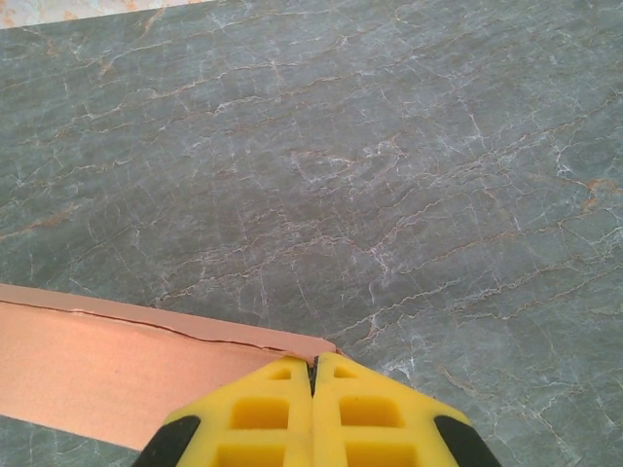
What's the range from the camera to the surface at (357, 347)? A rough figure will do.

22 centimeters

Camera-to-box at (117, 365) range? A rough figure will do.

12 centimeters

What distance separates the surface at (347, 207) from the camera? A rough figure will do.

27 centimeters

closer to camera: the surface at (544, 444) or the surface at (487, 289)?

The surface at (544, 444)

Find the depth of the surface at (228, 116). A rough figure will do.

32 centimeters

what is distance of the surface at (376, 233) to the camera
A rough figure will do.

25 centimeters

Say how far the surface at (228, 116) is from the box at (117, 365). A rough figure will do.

24 centimeters

